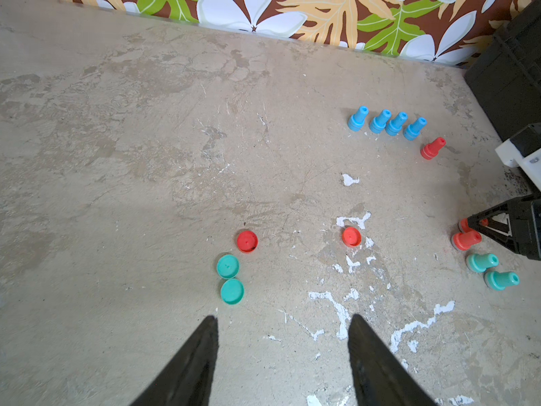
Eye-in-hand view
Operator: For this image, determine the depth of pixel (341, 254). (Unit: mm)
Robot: 309 millimetres
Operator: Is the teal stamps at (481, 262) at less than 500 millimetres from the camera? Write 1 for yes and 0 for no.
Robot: 1
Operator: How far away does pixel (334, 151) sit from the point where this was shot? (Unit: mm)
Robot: 380 millimetres
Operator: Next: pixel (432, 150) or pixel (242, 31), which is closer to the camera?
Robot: pixel (432, 150)
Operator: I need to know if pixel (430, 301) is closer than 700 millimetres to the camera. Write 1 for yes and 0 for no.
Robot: 1
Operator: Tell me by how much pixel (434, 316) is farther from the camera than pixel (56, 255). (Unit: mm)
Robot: 39 millimetres
